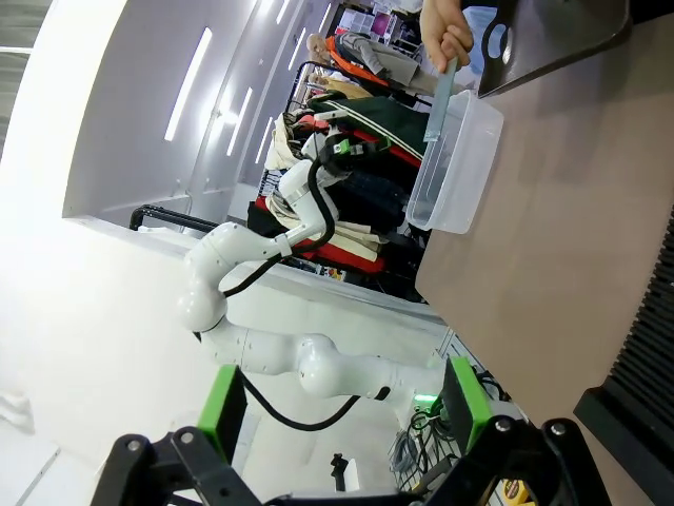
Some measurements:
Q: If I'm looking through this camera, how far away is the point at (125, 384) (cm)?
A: 206.1 cm
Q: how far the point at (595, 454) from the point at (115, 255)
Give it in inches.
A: 87.2 in
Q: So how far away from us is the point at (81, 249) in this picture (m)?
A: 1.867 m
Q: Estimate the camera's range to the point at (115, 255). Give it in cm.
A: 188.9 cm
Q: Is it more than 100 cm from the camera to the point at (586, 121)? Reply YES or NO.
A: NO
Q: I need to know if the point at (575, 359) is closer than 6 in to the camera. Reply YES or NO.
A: NO
